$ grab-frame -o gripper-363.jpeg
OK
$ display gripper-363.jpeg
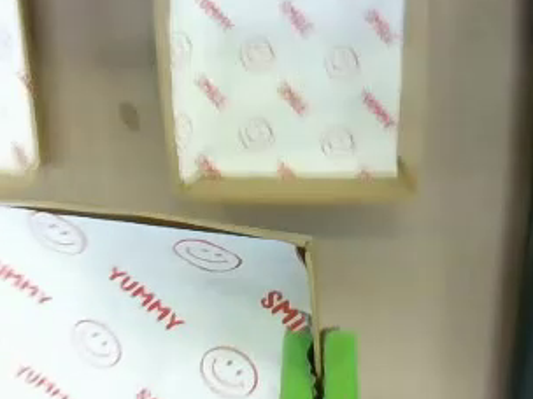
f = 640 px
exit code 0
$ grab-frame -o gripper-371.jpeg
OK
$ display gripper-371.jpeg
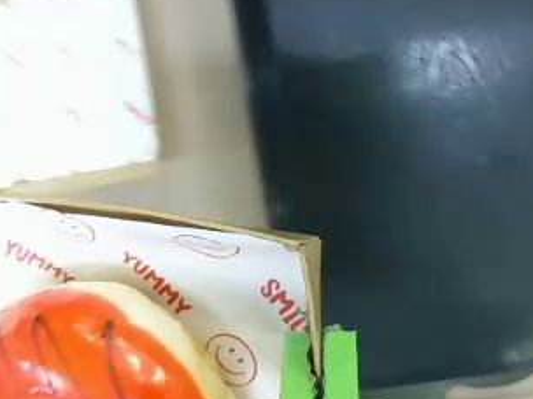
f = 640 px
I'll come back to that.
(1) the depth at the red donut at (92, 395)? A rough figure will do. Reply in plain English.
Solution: The red donut at (92, 395) sits 16 cm from the camera.
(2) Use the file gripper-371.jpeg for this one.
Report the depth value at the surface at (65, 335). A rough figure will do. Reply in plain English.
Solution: From where the picture was taken, the surface at (65, 335) is about 16 cm away.
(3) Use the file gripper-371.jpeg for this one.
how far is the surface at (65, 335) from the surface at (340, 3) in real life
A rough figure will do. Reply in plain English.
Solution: A string stretched from the surface at (340, 3) to the surface at (65, 335) would measure 29 cm.
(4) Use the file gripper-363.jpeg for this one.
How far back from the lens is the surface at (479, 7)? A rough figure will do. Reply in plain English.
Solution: Along the camera's viewing axis, the surface at (479, 7) is 31 cm out.
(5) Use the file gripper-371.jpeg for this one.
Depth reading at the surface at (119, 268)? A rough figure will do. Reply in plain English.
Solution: Looking through the camera, the surface at (119, 268) is about 16 cm away.
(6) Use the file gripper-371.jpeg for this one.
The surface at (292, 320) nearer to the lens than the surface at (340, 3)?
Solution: yes
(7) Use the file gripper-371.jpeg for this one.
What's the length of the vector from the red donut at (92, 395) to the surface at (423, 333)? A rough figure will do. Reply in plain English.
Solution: A string stretched from the red donut at (92, 395) to the surface at (423, 333) would measure 32 cm.
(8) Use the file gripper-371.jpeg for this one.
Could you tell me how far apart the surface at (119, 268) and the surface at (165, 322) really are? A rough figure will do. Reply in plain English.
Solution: The direct distance between the surface at (119, 268) and the surface at (165, 322) works out to 2 cm.
